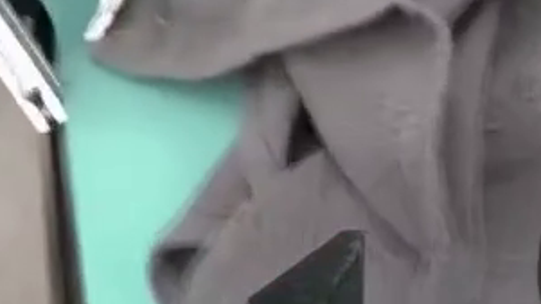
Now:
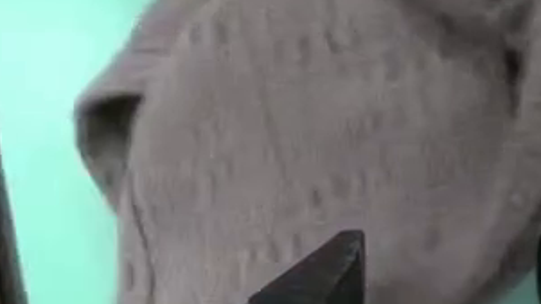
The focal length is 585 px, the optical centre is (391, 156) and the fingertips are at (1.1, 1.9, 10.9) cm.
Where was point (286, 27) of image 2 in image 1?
[299, 225]
